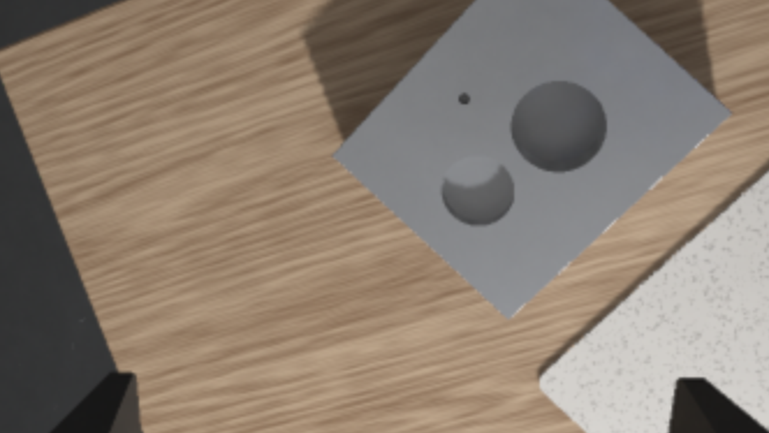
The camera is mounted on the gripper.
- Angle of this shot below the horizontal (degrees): 72 deg
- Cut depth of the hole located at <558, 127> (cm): 2.6 centimeters
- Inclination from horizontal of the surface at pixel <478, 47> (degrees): 0 deg
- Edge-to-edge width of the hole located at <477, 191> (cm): 3.7 centimeters
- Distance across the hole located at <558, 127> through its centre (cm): 4.6 centimeters
